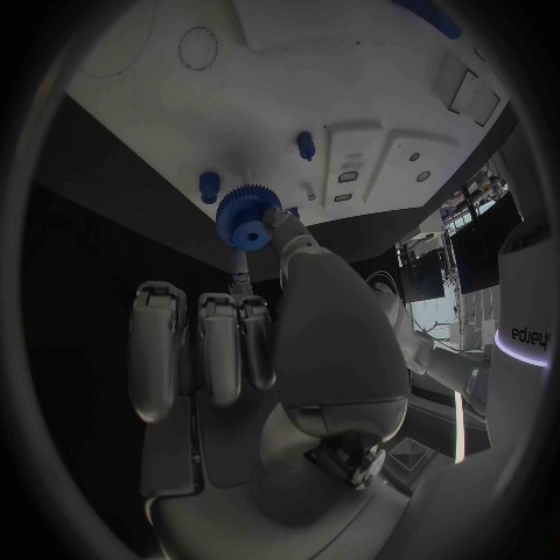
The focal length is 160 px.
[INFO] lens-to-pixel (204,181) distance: 13.0 cm
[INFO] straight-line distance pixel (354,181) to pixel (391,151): 5.4 cm
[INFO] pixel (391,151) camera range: 11.5 cm
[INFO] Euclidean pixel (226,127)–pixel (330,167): 10.5 cm
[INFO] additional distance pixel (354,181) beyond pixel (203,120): 7.6 cm
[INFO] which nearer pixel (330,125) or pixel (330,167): pixel (330,125)
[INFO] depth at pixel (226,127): 9.6 cm
